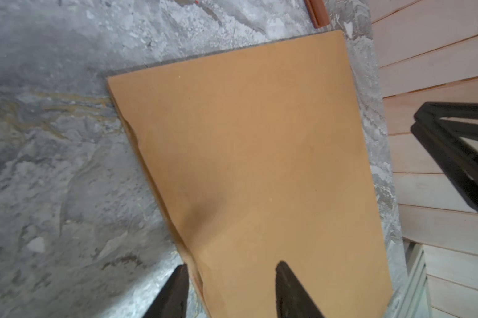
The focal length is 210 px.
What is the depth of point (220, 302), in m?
0.126
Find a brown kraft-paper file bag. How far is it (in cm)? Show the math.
Pixel: (242, 123)
Endpoints: (224, 53), (275, 307)
Size in the image = √((275 − 224)² + (307 − 53)²) = 259 px
Real size ≈ 17.3 cm
Depth = focal length × real size / size in the image = 210 × 17.3 / 259 = 14.0 cm
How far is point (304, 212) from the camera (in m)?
0.176
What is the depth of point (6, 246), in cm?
7.6
